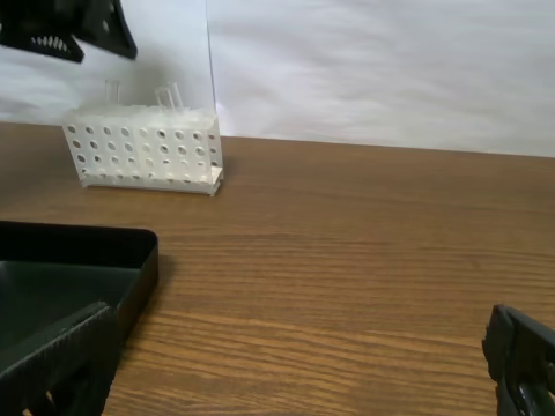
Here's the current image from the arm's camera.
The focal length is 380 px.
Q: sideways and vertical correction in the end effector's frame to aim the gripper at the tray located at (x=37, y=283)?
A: left by 24.4 centimeters, down by 14.6 centimeters
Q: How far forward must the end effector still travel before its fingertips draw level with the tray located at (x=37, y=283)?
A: approximately 19.2 centimeters
